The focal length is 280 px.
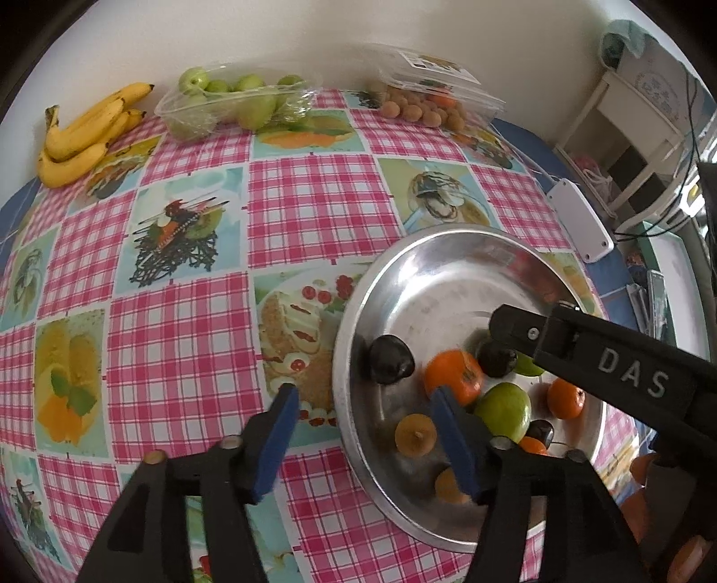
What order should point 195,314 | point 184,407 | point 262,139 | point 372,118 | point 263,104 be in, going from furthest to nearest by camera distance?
point 372,118, point 262,139, point 263,104, point 195,314, point 184,407

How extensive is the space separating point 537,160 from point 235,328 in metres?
0.510

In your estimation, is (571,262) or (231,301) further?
(571,262)

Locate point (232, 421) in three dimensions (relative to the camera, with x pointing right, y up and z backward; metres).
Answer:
(-0.077, -0.062, -0.141)

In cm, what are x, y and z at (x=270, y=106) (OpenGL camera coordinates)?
(-9.5, 21.3, -20.9)

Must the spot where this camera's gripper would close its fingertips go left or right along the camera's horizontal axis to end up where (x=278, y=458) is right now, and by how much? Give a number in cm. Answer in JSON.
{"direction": "left", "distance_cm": 2.8}

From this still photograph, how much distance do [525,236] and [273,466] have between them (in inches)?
11.84

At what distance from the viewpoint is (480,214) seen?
247 mm

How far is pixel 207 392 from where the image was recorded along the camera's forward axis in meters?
0.144

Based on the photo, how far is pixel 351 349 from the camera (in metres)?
0.140

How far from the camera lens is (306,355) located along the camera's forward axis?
166 millimetres

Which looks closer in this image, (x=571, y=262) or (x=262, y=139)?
(x=262, y=139)

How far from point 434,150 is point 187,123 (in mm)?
273

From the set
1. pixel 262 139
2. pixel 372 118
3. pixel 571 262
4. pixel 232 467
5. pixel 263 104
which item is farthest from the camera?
pixel 372 118

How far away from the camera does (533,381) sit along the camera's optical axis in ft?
0.618

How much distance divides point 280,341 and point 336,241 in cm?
8.5

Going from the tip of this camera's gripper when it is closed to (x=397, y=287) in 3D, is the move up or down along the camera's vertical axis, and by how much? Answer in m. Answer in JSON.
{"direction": "up", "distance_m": 0.053}

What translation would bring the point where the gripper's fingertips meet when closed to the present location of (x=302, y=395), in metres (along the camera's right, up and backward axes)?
(-0.036, -0.012, -0.025)

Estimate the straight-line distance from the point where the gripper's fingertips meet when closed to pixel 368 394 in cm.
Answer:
2.6

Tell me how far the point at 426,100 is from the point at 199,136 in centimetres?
26.8

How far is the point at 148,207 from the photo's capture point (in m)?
0.178

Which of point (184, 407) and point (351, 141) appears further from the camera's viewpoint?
point (351, 141)

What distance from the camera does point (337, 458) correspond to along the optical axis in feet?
0.476

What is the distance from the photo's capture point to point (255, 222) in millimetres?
193

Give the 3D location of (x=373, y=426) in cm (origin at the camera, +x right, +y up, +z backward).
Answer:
(0.6, -6.3, -14.8)

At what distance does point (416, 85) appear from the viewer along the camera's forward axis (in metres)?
0.225

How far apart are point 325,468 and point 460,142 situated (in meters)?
0.384
